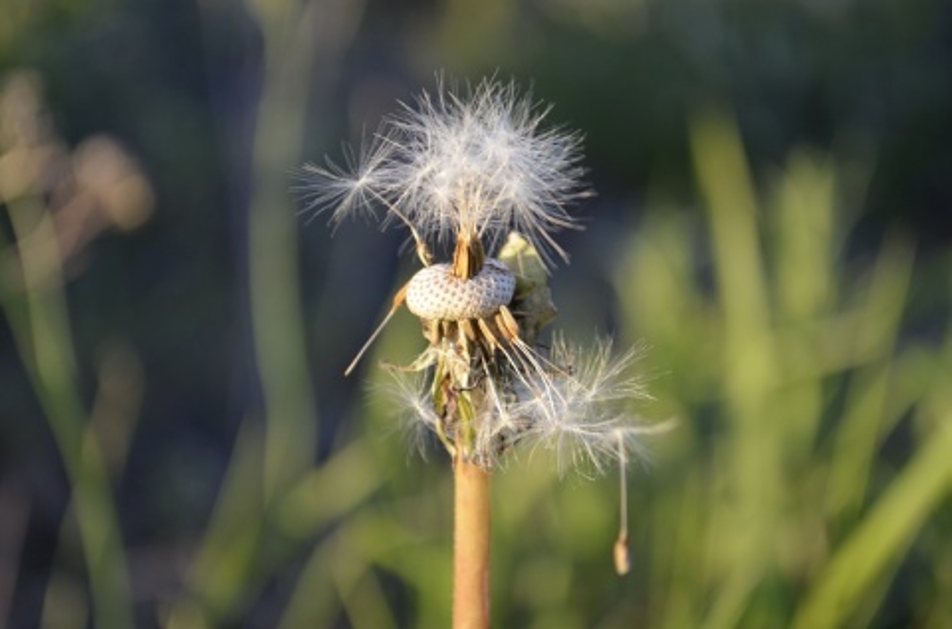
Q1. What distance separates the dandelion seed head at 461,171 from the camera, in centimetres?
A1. 19.8 cm, roughly.

